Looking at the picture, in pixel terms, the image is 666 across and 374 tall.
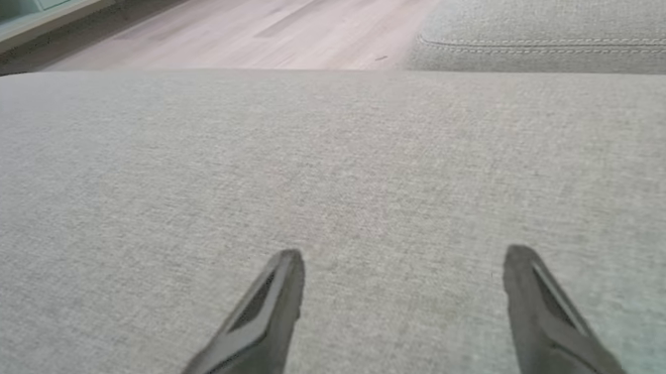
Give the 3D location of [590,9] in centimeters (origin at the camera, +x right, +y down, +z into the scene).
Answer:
(20.3, -14.1, 38.0)

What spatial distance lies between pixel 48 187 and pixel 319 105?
0.408ft

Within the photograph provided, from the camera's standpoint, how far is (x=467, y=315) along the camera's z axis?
0.375 feet

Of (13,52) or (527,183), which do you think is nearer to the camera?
(527,183)

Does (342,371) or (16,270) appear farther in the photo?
(16,270)

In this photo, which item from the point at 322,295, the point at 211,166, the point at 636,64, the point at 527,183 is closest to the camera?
the point at 322,295

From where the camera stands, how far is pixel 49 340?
14.4 centimetres

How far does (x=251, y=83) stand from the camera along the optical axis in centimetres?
31.4

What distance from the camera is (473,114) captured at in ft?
0.690

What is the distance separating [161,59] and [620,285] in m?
1.825

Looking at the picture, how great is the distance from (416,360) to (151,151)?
17.4 centimetres

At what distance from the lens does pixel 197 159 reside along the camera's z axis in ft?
0.721

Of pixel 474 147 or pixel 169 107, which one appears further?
pixel 169 107

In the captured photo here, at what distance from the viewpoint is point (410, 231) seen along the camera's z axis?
0.145 metres

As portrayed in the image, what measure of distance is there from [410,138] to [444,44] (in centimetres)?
26.9

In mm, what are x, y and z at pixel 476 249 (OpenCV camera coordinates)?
(39, 17, 132)

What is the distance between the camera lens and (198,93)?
1.037ft

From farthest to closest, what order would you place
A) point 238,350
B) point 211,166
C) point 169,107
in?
point 169,107 > point 211,166 > point 238,350

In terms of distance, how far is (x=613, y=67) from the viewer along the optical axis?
1.174 ft

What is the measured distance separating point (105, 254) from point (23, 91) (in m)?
0.301

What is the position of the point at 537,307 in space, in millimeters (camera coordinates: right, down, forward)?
(35, 21, 80)

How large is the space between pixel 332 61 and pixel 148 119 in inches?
46.31

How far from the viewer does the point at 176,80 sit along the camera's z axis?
0.359 m
